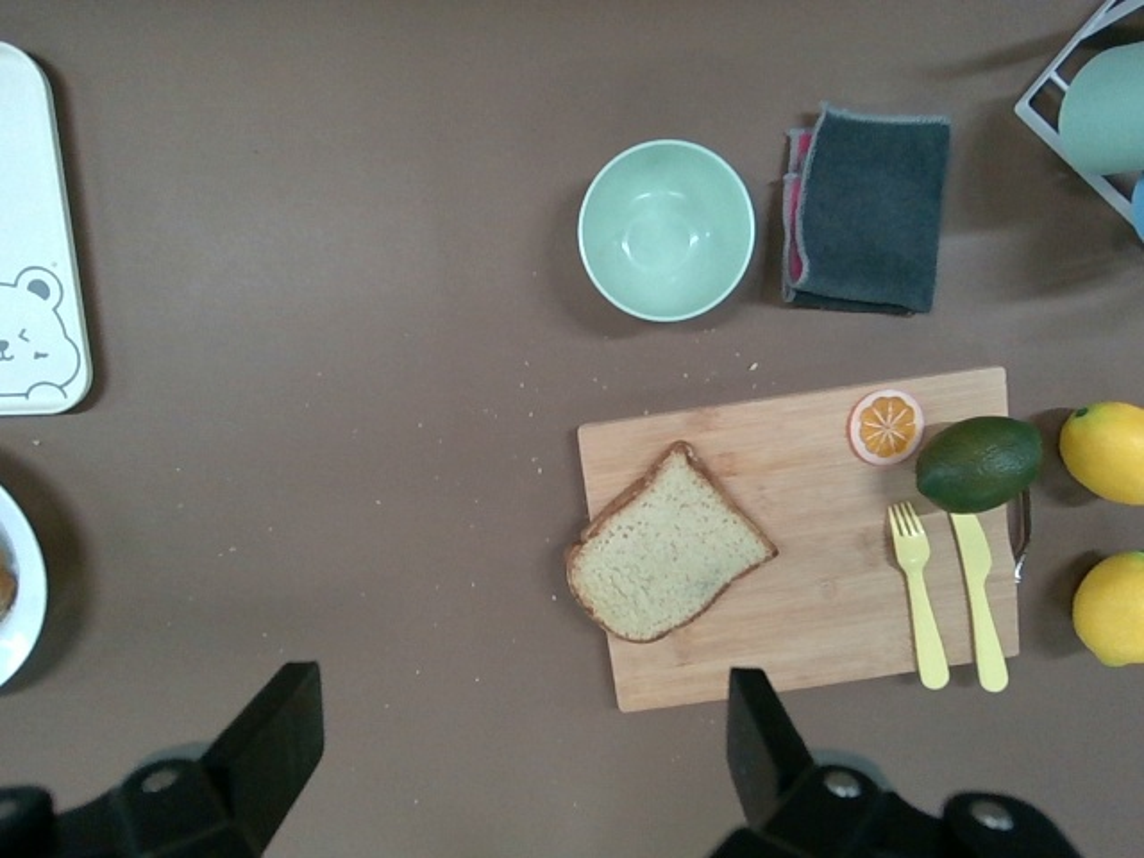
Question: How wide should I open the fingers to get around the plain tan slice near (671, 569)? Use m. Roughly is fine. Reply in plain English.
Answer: The physical width of the plain tan slice near (671, 569) comes out to 0.14 metres.

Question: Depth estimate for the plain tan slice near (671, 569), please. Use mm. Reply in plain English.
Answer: The camera sees the plain tan slice near (671, 569) at a depth of 528 millimetres.

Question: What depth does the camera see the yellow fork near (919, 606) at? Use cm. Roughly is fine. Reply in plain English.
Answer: The depth of the yellow fork near (919, 606) is 54 centimetres.

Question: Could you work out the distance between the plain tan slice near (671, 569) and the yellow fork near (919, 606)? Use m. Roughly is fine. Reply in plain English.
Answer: As the crow flies, the plain tan slice near (671, 569) to the yellow fork near (919, 606) is 0.20 metres.

